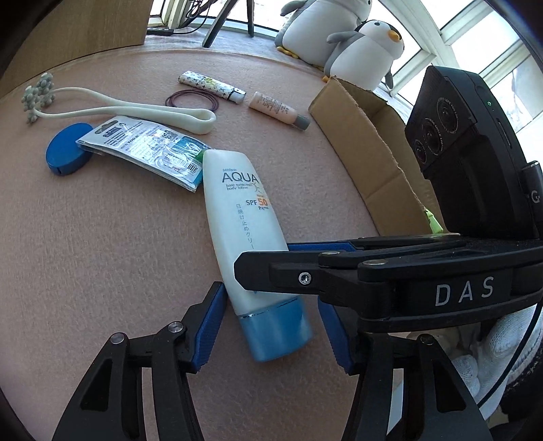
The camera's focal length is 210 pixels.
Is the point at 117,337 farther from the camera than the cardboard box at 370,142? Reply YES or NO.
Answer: NO
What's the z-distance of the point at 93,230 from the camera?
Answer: Close to 10.1 cm.
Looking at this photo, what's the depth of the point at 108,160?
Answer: Depth: 12.0 cm.
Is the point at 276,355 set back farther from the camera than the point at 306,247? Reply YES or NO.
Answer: NO
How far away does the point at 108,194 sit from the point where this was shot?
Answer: It's 11.3 cm away.
